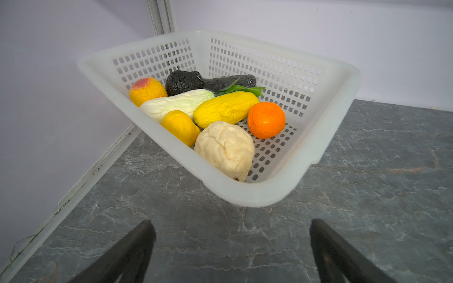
Q: If you nudge a selection box from the yellow citrus fruit near column 177, row 121 to the orange ball near column 266, row 121 on this image using arrow keys, do you press left or right?
A: right
Q: If the yellow citrus fruit near column 177, row 121 and the orange ball near column 266, row 121 got mixed up and traded places, where would the yellow citrus fruit near column 177, row 121 sit relative to the orange ball near column 266, row 121 afterward, left or right?
A: right
